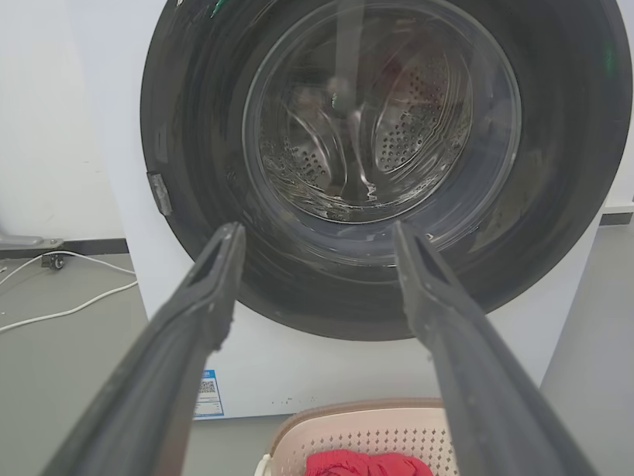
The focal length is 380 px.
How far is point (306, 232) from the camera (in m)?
0.491
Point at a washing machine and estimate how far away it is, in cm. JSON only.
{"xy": [348, 86], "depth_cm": 43.5}
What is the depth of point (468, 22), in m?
0.364
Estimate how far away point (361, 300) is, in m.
0.477
